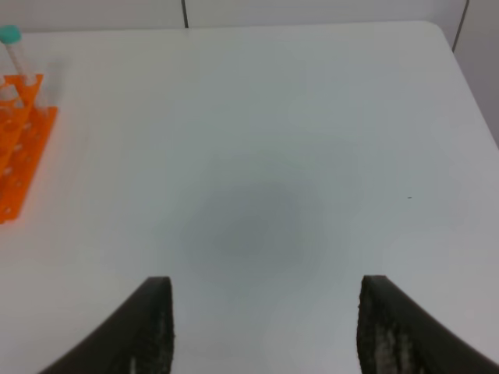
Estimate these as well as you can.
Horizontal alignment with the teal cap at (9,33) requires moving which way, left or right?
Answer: left
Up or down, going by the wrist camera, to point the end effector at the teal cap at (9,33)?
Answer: up
